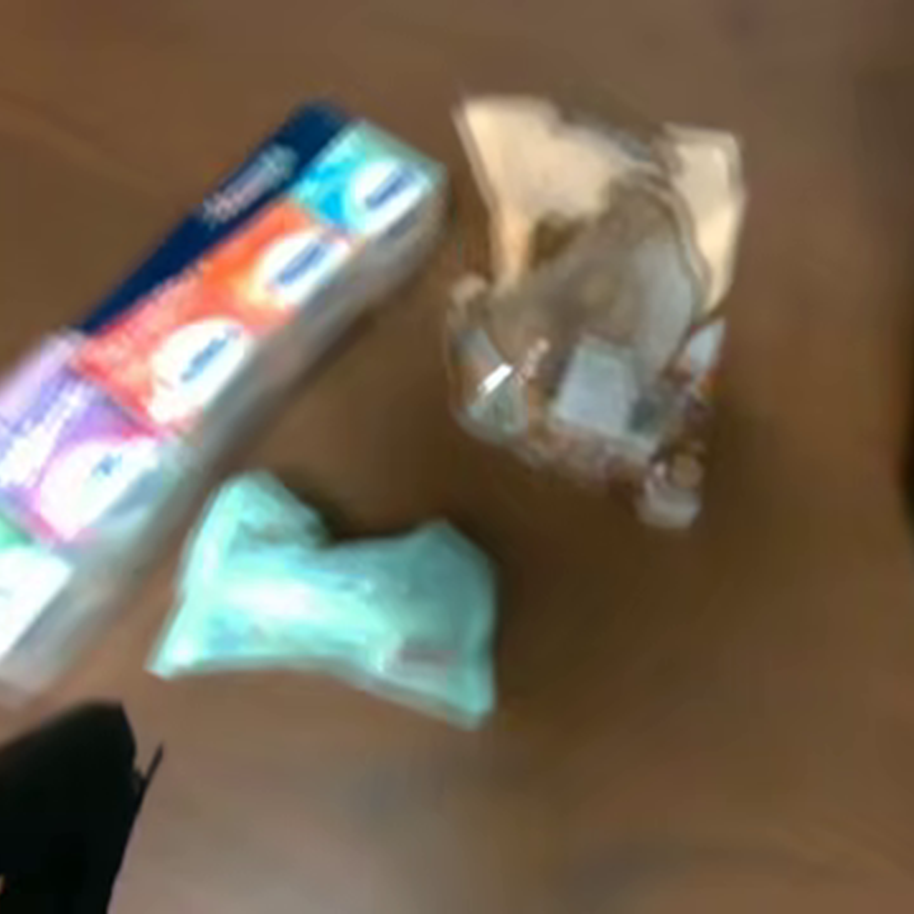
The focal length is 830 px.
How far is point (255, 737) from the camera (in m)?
0.324
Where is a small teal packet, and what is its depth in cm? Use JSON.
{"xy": [366, 610], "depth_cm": 29.9}
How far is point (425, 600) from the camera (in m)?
0.306
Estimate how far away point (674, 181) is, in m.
0.407
